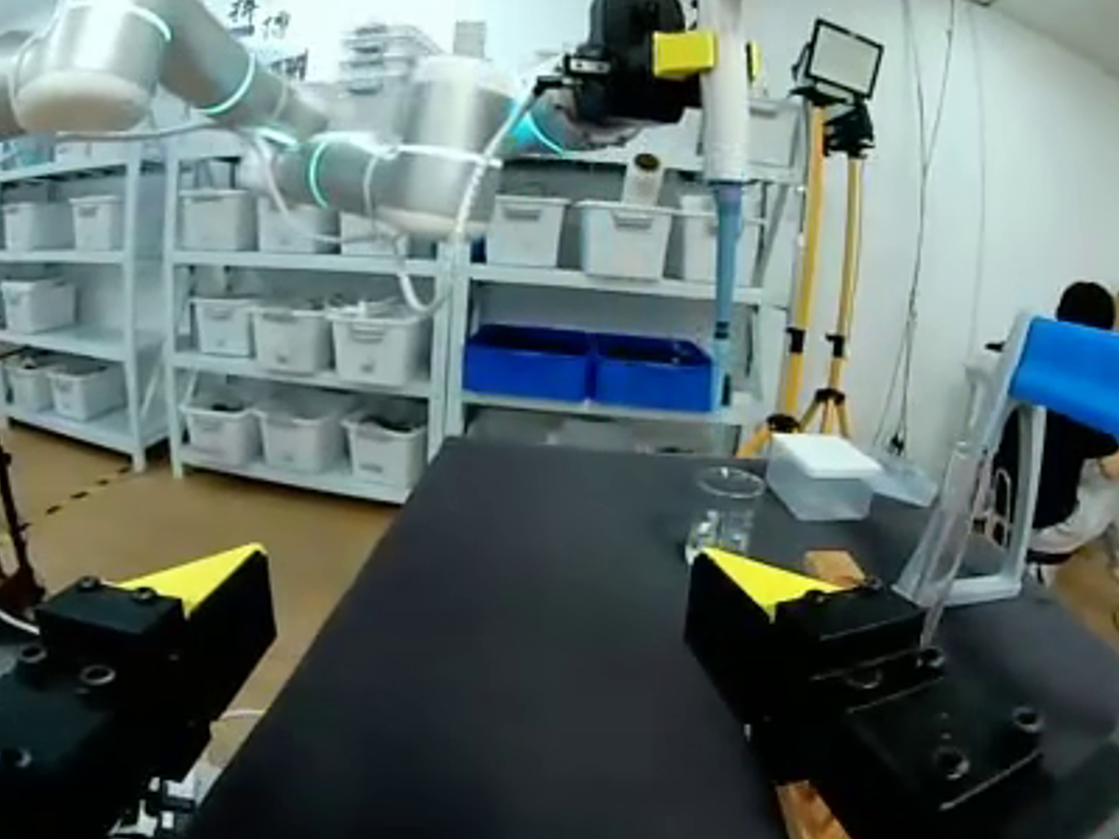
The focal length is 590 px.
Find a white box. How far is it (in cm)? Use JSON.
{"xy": [625, 239], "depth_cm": 178.5}
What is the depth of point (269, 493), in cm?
225.2
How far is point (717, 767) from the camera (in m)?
0.255
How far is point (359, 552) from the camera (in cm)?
189.5
